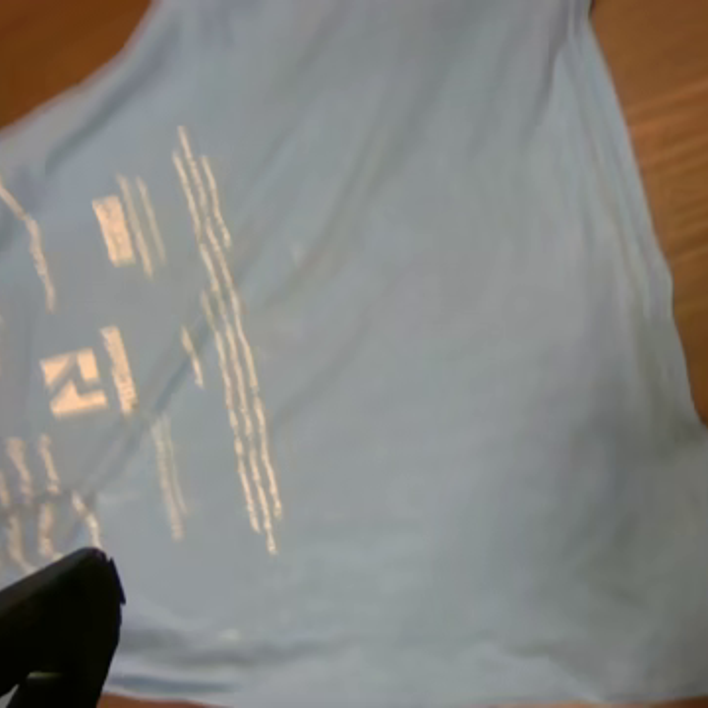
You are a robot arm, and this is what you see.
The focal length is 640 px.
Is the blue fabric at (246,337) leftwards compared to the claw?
Yes.

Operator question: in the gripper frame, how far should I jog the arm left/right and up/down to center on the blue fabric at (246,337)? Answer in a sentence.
The sideways and vertical offset from the gripper's axis to the blue fabric at (246,337) is 10 cm to the left and 8 cm down.

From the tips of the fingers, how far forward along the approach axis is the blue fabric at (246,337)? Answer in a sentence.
The remaining forward travel before the fingers are even with the blue fabric at (246,337) is 28 cm.

